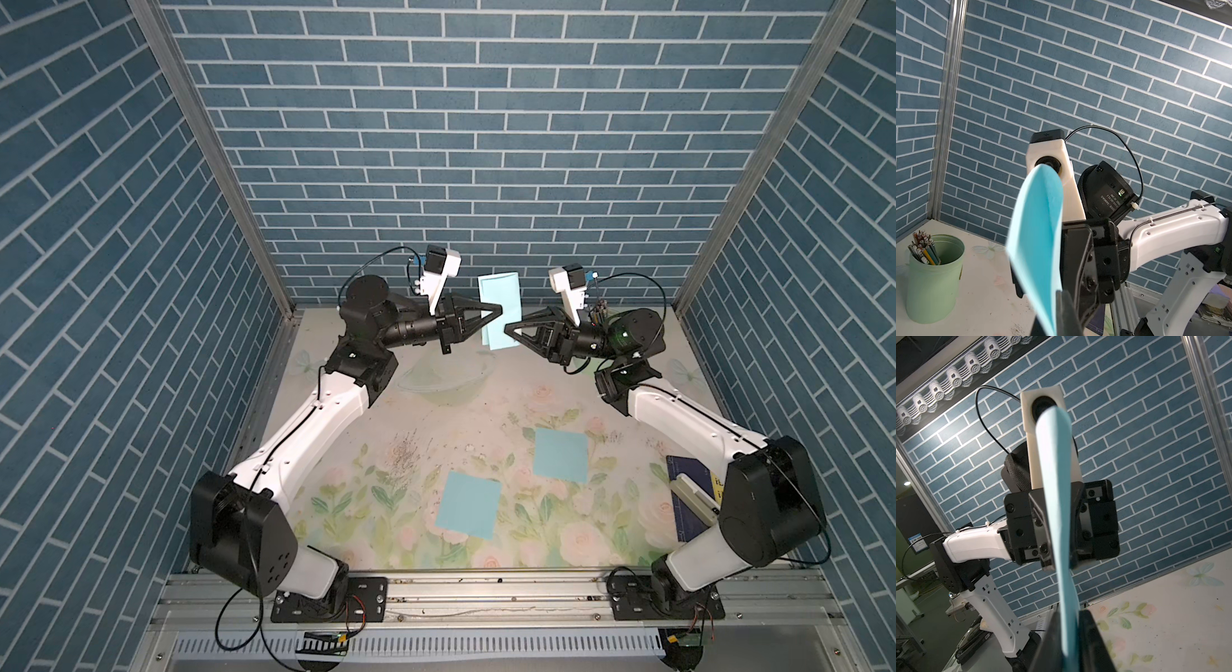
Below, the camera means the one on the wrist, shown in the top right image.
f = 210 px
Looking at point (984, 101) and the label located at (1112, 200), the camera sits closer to the label located at (1112, 200).
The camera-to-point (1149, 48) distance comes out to 59.1 centimetres.
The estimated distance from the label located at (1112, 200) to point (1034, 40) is 55.0 centimetres.
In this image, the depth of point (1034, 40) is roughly 61.3 centimetres.
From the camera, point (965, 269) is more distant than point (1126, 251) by 31.5 centimetres.
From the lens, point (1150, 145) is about 65.6 centimetres away.
